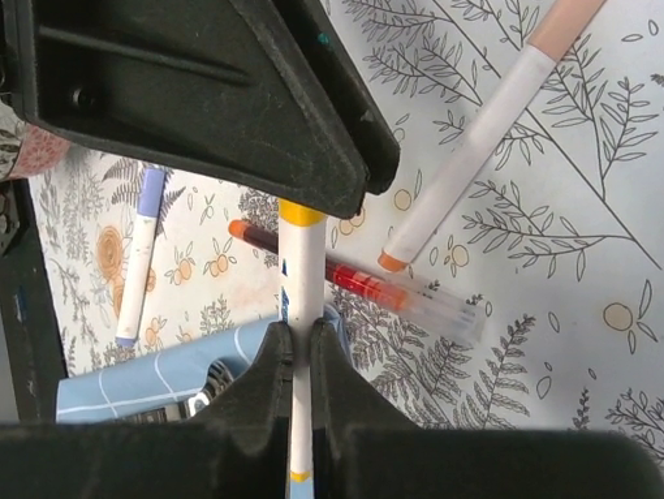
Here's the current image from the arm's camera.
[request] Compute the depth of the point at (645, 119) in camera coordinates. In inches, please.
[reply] about 6.2 in
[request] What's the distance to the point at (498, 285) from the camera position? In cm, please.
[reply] about 18.4 cm
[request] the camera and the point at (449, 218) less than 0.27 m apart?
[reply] yes
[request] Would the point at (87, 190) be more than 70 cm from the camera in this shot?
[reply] no
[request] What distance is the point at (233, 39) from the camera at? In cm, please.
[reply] about 10.9 cm
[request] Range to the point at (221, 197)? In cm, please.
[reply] about 28.6 cm
